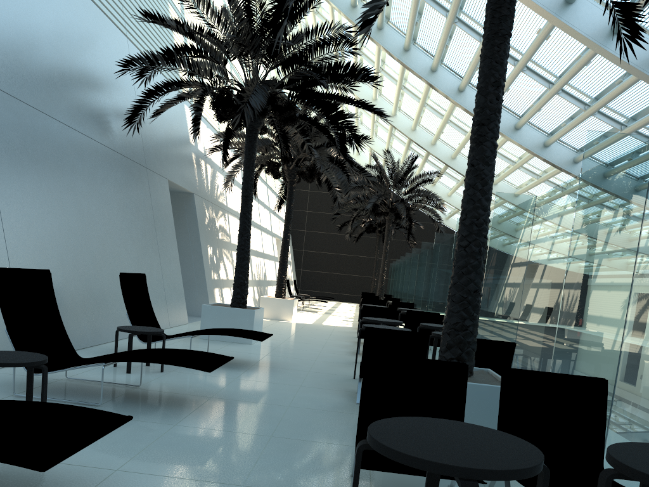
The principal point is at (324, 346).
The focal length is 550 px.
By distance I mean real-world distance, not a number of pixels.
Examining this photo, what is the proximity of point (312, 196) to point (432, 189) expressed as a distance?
9.40 m

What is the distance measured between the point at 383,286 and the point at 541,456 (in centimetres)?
2181

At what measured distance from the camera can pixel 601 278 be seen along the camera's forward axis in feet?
13.9

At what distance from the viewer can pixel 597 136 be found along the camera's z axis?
4134 mm

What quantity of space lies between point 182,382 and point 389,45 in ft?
43.6

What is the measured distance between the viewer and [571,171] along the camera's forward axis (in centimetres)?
1568

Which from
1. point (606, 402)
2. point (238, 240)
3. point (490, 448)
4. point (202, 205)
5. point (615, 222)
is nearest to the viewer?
point (490, 448)

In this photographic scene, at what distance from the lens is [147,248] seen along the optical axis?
10.8 m

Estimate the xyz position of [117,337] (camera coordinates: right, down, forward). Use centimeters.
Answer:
(-256, -12, 685)

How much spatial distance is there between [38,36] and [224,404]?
6119 millimetres

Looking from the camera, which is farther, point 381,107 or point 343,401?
point 381,107

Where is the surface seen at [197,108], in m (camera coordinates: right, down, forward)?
(-1.99, -3.73, 8.66)

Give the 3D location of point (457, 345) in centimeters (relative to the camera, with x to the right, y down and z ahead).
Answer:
(117, -1, 483)

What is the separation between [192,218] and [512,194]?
9647 millimetres

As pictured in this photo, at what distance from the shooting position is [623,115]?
12.7 m

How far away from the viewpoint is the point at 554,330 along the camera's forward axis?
578 centimetres

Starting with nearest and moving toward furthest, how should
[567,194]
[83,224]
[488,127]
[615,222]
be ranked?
1. [615,222]
2. [488,127]
3. [567,194]
4. [83,224]

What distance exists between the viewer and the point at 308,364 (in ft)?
28.2

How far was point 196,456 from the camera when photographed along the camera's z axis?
13.0 feet

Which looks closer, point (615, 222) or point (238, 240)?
point (615, 222)

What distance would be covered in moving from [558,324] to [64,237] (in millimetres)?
6637

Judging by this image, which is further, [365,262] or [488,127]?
[365,262]

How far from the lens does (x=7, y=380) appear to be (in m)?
5.64
